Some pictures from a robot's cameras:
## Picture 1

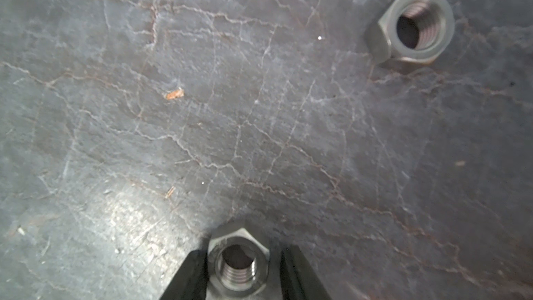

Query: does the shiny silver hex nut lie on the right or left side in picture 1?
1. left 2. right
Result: 2
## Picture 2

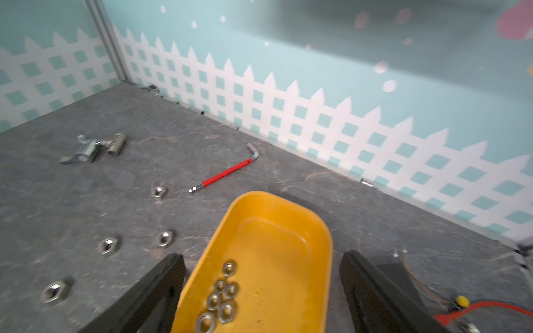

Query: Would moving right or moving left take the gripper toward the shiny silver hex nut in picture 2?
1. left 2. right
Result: 1
